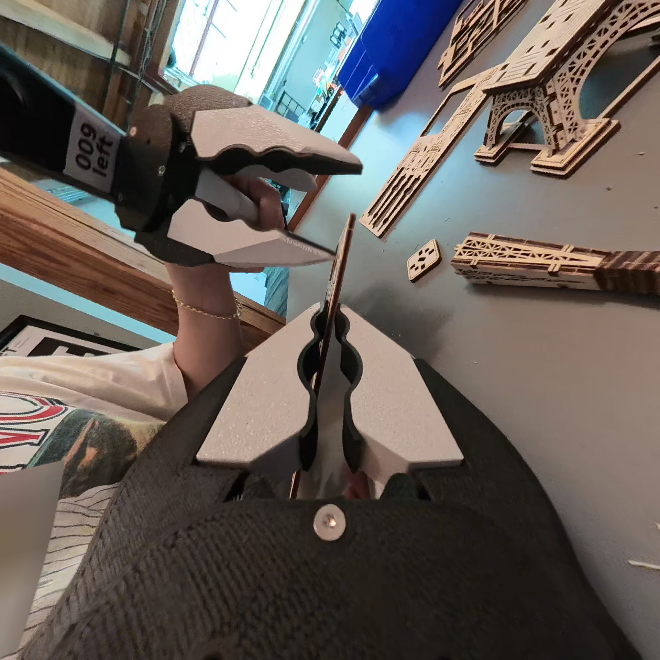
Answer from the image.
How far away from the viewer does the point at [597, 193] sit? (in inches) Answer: 4.6
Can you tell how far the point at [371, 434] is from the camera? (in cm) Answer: 6.9
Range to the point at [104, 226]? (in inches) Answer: 33.0
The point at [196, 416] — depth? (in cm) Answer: 7.4
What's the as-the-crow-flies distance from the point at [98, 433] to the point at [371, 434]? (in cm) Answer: 31.1
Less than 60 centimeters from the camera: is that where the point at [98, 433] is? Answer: Yes.
